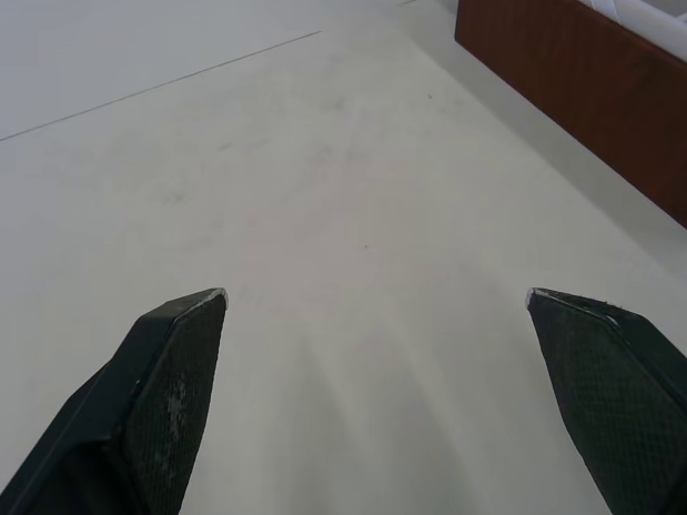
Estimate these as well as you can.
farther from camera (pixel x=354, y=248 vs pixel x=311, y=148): pixel x=311, y=148
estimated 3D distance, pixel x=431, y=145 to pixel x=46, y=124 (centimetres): 22.3
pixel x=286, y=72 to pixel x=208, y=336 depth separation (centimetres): 16.7
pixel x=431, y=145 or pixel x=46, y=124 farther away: pixel x=46, y=124
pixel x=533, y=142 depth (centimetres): 20.3
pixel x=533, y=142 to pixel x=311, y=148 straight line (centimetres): 10.5
